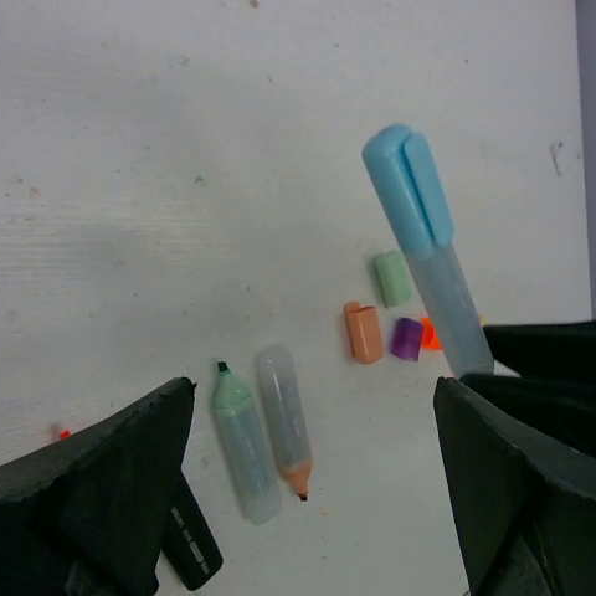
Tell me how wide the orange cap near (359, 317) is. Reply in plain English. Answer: 0.02m, roughly.
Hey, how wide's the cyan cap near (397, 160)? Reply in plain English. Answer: The cyan cap near (397, 160): about 0.02m.
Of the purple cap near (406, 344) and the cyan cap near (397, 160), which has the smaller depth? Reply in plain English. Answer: Closer: the cyan cap
